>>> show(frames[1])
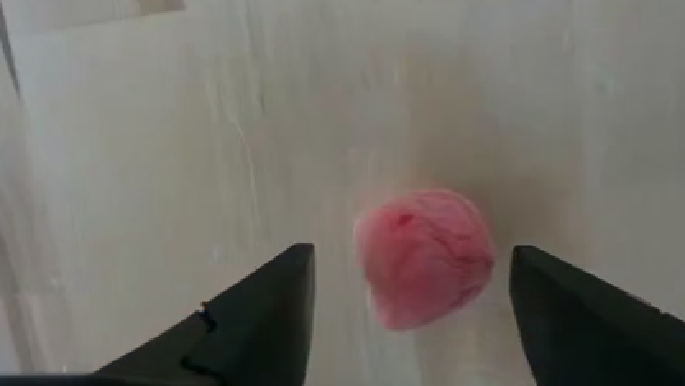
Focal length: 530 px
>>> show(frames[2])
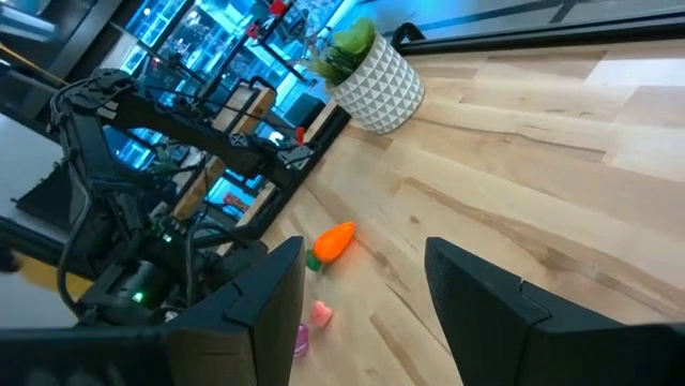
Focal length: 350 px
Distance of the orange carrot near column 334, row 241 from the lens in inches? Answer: Approximately 20.2 inches.
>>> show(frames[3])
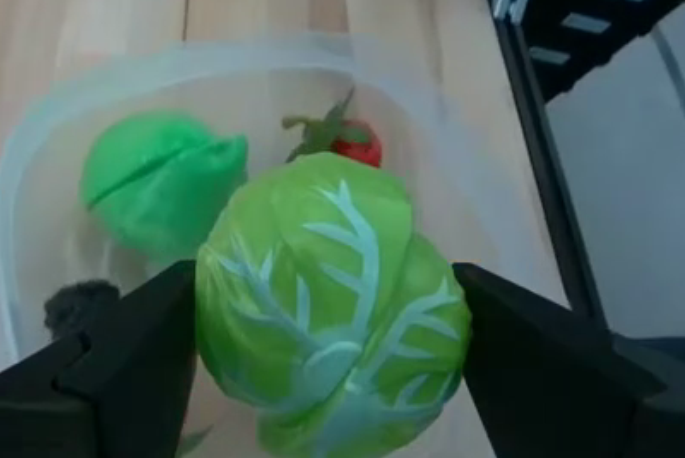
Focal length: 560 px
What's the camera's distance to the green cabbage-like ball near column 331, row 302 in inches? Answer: Approximately 3.4 inches.
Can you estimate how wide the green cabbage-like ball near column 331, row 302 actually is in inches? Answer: Approximately 1.7 inches.
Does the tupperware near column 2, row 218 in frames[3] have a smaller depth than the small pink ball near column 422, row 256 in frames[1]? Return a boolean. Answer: False
